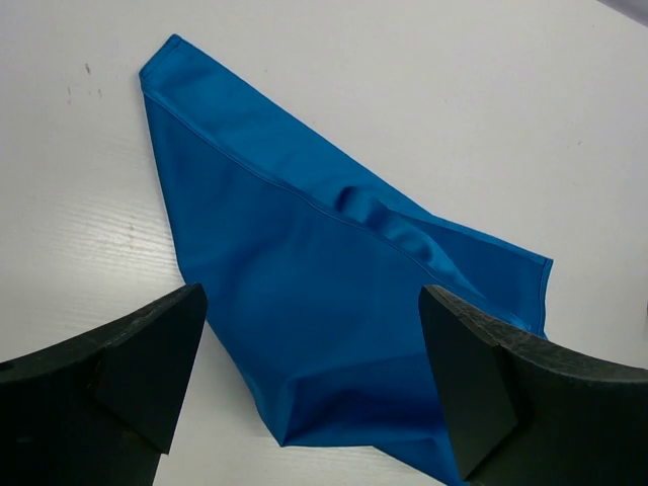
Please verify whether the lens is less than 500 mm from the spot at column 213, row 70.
yes
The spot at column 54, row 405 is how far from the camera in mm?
I'd say 68 mm.
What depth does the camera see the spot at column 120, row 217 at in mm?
It's 300 mm away.
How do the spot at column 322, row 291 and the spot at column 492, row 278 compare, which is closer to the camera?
The nearer one is the spot at column 322, row 291.
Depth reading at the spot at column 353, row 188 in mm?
The spot at column 353, row 188 sits about 358 mm away.
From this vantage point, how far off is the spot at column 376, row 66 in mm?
Roughly 382 mm.
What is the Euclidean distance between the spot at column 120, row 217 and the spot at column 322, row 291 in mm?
About 165 mm.
